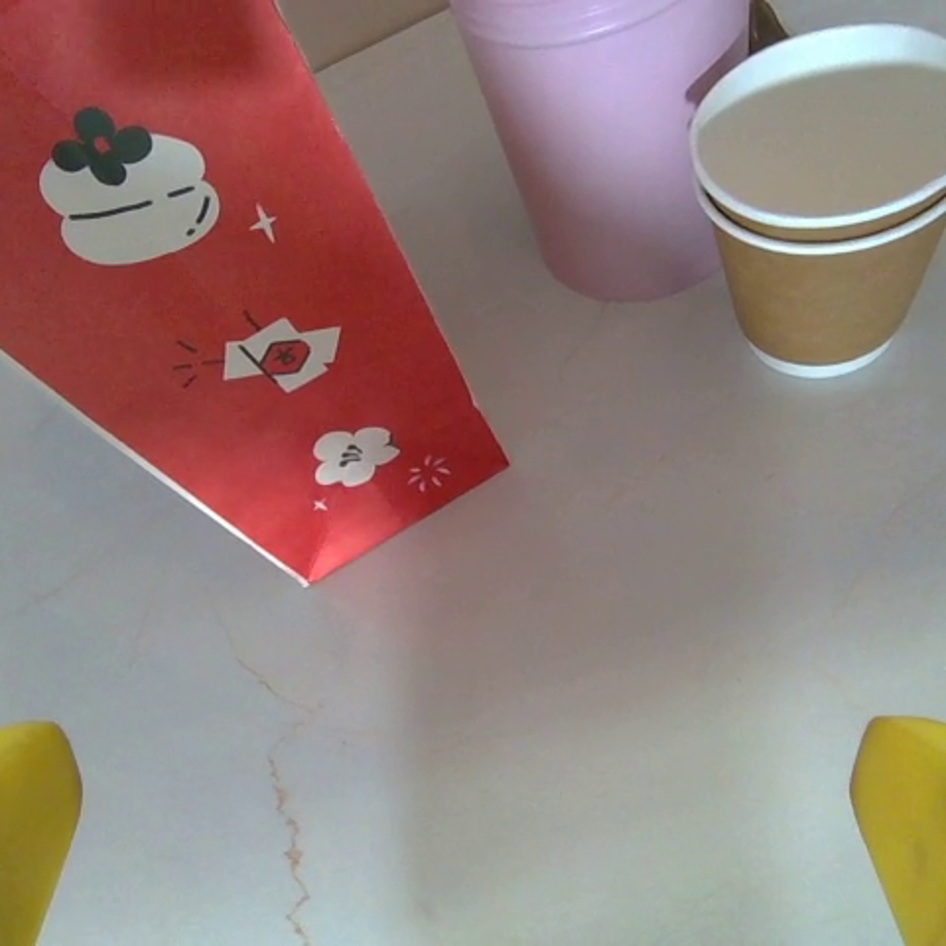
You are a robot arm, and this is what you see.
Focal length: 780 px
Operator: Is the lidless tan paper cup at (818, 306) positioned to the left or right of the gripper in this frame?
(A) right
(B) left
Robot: (A)
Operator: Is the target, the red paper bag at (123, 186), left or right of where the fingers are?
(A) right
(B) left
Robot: (B)
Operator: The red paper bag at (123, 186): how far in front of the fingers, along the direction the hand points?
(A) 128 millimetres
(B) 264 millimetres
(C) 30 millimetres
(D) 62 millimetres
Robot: (A)
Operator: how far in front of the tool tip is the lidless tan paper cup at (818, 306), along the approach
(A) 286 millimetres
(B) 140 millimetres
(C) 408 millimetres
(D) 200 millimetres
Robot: (D)
